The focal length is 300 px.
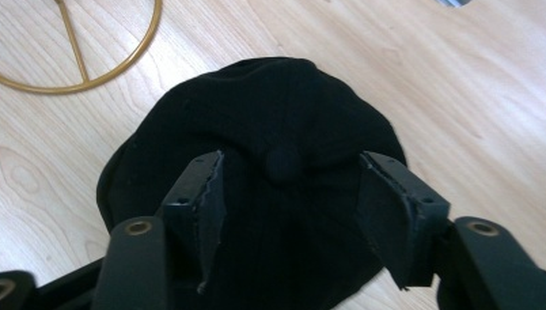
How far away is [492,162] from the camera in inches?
10.01

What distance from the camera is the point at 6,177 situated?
21.0cm

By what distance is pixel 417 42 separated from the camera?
0.27m

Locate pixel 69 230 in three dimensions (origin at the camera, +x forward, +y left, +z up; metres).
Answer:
(0.209, 0.147, -0.055)

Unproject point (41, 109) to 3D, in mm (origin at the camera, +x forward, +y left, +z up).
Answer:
(221, 177, 35)

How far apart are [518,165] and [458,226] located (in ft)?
0.83

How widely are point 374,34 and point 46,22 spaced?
10.77 inches

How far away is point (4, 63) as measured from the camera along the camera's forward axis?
22.4 cm

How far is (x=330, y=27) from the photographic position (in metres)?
0.26

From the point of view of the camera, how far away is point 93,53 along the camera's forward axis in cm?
23.2

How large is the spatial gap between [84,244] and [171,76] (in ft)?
0.46

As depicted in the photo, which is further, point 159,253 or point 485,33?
point 485,33

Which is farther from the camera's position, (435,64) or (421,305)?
(435,64)

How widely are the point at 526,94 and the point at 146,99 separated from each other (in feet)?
1.08

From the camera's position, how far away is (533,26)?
0.919 ft

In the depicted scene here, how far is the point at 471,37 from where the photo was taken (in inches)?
10.71

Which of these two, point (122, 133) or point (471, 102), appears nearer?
point (122, 133)
